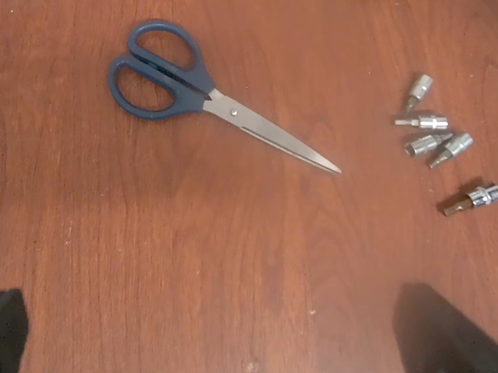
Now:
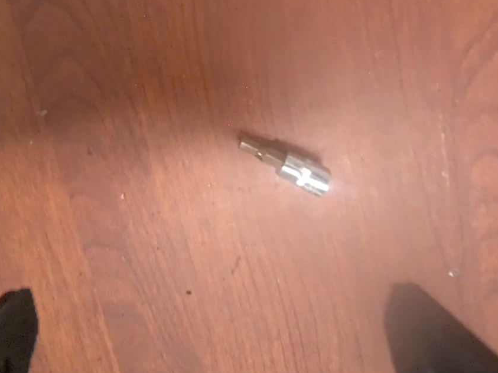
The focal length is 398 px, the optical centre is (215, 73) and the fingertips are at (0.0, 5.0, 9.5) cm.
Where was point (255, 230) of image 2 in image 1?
out of view
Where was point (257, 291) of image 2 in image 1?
out of view
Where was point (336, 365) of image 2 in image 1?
out of view
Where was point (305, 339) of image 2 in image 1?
out of view
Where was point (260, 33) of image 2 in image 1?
[458, 287]
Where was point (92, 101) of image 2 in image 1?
[346, 311]
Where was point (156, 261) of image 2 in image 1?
out of view
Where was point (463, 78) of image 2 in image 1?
out of view
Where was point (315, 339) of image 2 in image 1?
out of view
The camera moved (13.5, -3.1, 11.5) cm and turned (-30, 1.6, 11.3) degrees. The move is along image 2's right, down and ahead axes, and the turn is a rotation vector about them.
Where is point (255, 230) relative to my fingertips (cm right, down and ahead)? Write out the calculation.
In image 1: out of view, so can't triangulate
Estimated depth ≈ 17.4 cm
Right of the camera ≈ 1.8 cm
Down from the camera ≈ 6.4 cm
Offset = (right, down, depth) - fingertips = (1.8, 6.4, 17.4) - (0.0, 5.0, 9.5) = (1.8, 1.4, 7.9) cm
Would closing now pinch that exact spot? no
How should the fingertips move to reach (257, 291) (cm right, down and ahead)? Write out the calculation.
In image 1: out of view, so can't triangulate
Estimated depth ≈ 17.9 cm
Right of the camera ≈ 1.9 cm
Down from the camera ≈ 9.2 cm
Offset = (right, down, depth) - fingertips = (1.9, 9.2, 17.9) - (0.0, 5.0, 9.5) = (1.9, 4.2, 8.4) cm
Would closing now pinch that exact spot? no
